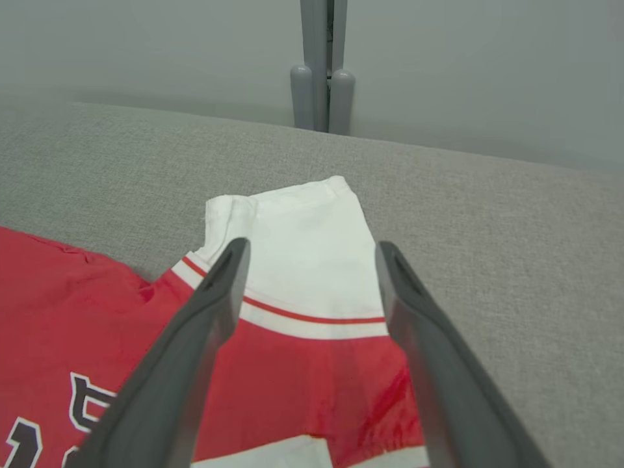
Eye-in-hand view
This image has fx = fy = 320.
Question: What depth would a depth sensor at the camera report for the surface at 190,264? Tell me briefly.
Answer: Close to 211 millimetres.

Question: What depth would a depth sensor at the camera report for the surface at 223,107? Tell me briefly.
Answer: Close to 625 millimetres.

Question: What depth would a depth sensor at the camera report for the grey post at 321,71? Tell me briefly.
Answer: Close to 519 millimetres.

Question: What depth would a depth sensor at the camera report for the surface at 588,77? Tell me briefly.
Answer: Close to 408 millimetres.

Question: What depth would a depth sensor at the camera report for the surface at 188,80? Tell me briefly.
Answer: Close to 587 millimetres.

